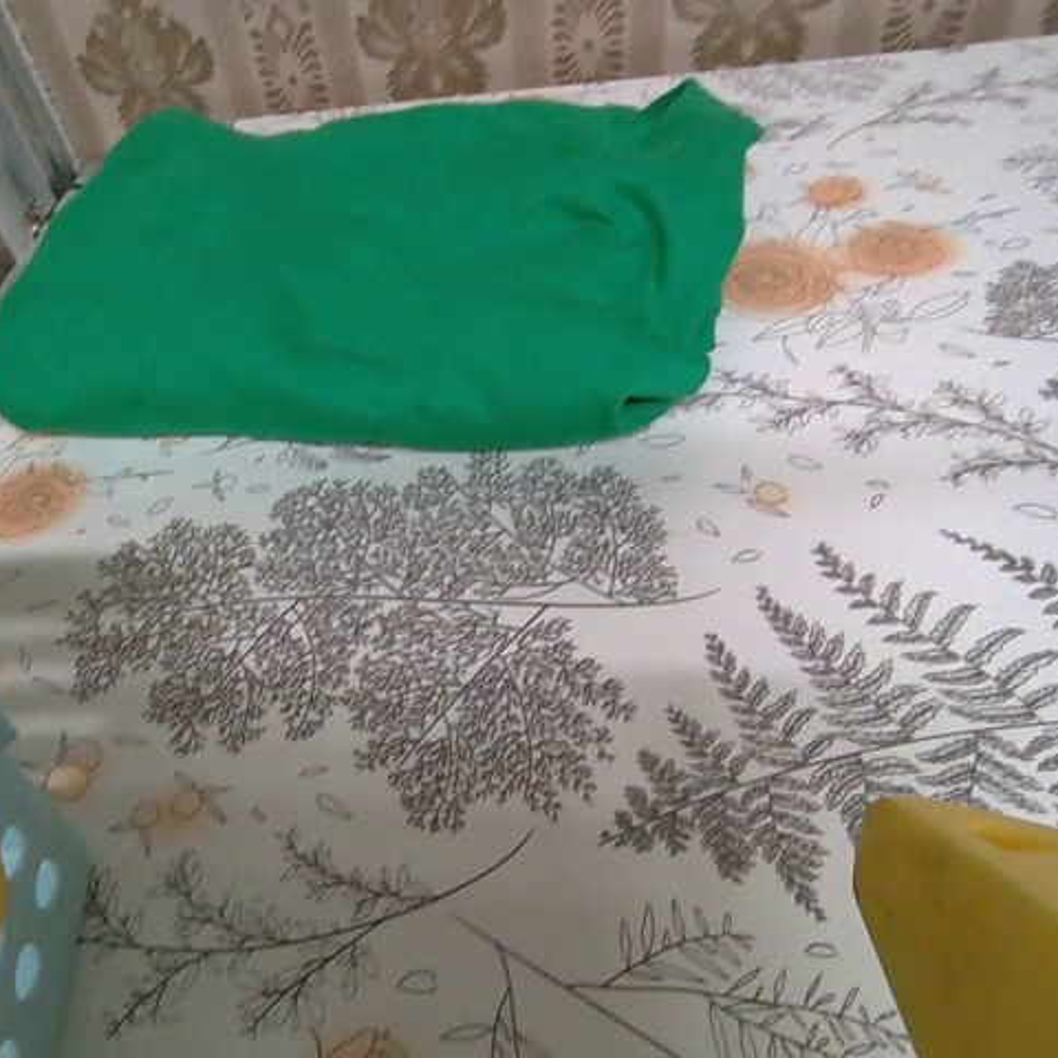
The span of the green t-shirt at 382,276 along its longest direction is 0.21 m.
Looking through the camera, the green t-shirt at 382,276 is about 0.24 m away.
